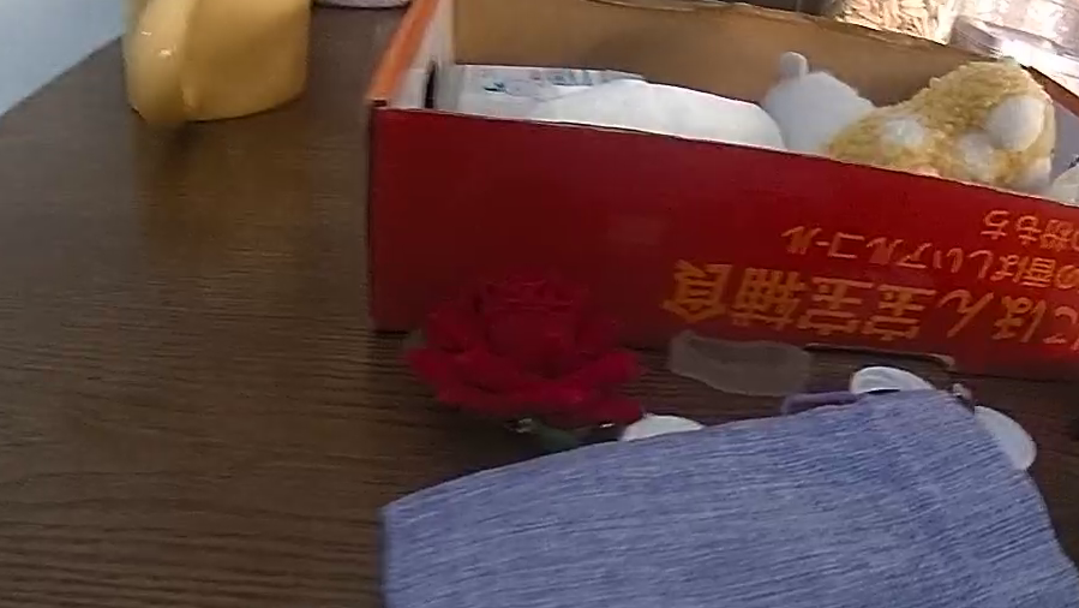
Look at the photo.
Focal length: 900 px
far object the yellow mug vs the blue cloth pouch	the yellow mug
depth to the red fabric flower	22 cm
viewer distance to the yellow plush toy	31 cm
